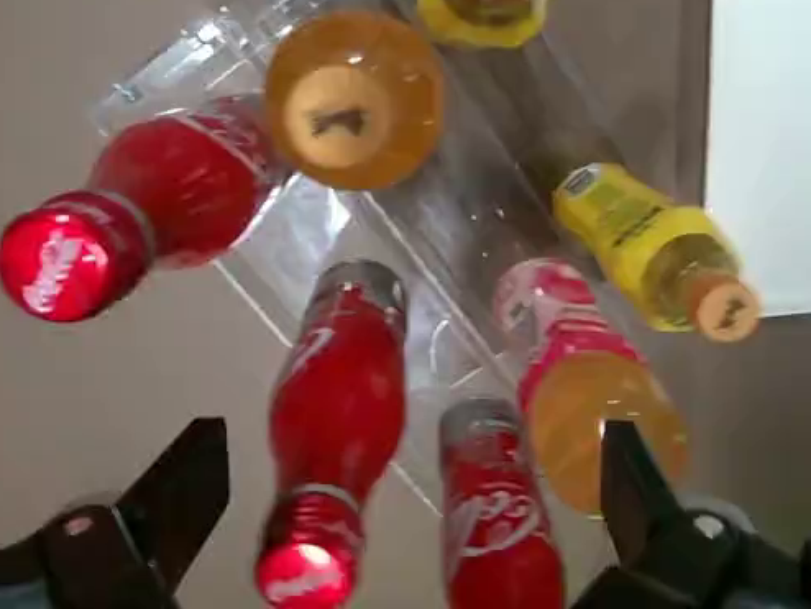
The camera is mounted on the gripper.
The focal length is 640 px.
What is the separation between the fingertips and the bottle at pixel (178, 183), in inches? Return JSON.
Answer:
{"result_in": 3.8}
